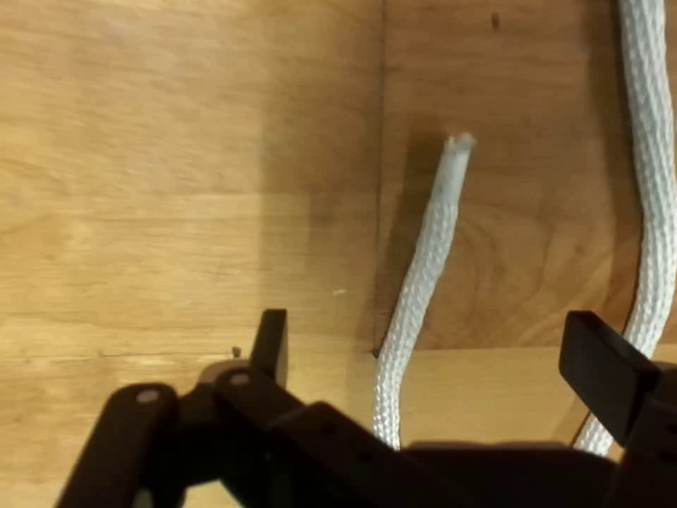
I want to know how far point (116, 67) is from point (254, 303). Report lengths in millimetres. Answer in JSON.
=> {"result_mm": 109}
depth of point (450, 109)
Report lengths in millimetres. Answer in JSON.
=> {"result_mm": 200}
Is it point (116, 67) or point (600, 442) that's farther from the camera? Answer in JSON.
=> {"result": "point (600, 442)"}
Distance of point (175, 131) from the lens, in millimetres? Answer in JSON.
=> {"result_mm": 197}
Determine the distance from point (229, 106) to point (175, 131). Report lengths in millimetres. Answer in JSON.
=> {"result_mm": 23}
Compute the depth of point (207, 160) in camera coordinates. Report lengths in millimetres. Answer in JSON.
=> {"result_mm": 203}
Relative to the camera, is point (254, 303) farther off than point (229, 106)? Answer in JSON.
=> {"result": true}
